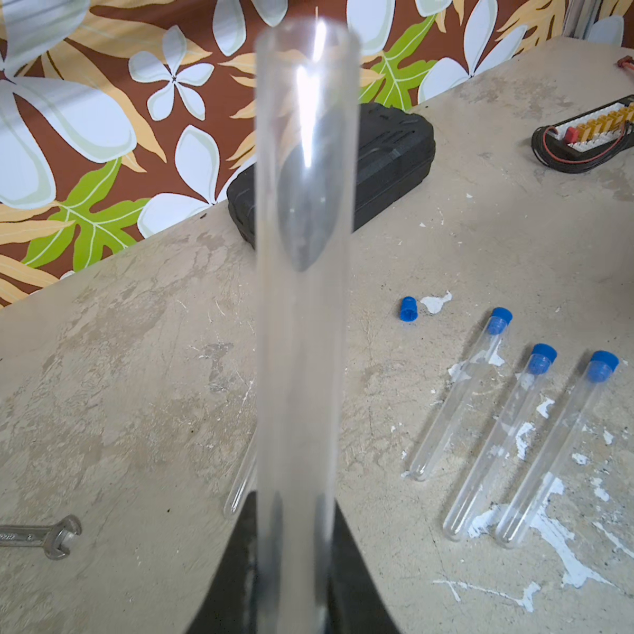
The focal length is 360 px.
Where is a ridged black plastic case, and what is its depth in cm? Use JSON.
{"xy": [394, 135], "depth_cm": 41.7}
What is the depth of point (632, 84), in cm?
49.6
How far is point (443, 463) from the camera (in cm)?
26.2
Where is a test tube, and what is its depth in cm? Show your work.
Location: (557, 450)
Edges: (503, 545), (611, 353)
Apparent size = √((611 - 503)² + (545 - 353)²) = 220 px
Real size ≈ 15.8 cm
Depth = focal length · real size / apparent size = 360 · 15.8 / 220 = 25.9 cm
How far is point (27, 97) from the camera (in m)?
0.387
